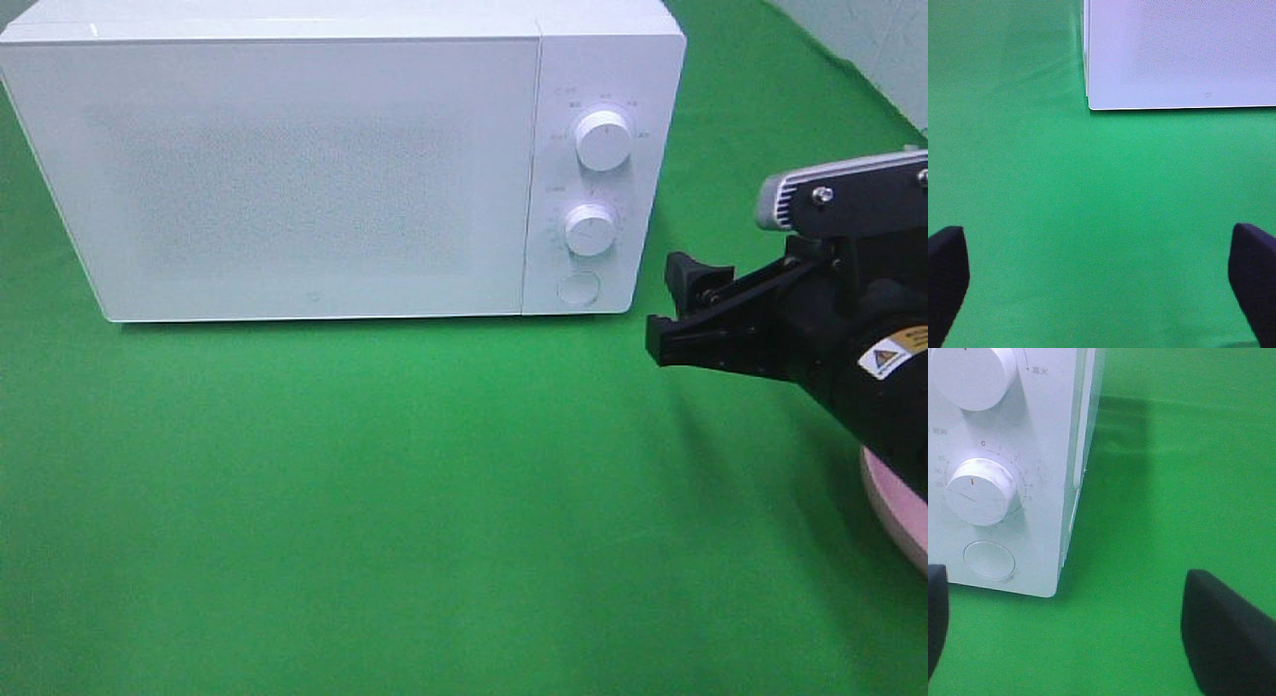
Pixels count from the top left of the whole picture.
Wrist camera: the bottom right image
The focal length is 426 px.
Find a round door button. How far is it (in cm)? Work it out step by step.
Pixel: (990, 558)
Edge pixels: (964, 550), (1014, 571)
Size in pixels = sqrt((1014 - 964)^2 + (571 - 550)^2) = 54 px
Real size: about 3.6 cm
Depth = focal length * real size / size in pixels = 426 * 3.6 / 54 = 28.4 cm
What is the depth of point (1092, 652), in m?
0.286
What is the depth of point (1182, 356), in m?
0.822
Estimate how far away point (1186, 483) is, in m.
0.467
